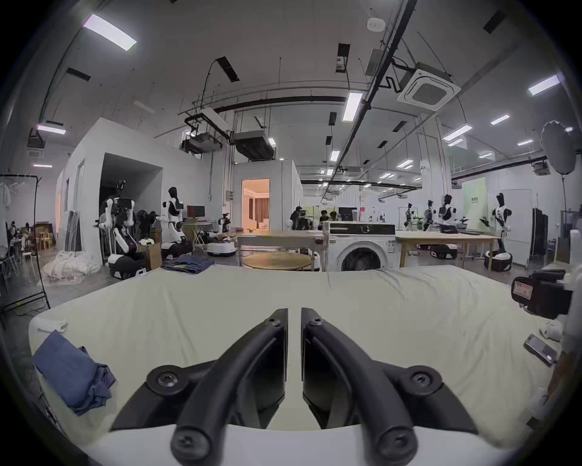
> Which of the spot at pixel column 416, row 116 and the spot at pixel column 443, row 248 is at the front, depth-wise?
spot at pixel column 443, row 248
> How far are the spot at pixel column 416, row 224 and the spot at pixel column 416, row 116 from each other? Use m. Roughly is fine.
4.5
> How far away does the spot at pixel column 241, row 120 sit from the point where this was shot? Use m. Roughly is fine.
5.8
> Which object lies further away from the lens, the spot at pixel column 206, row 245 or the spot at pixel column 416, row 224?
spot at pixel column 416, row 224
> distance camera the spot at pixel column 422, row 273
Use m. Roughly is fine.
0.8
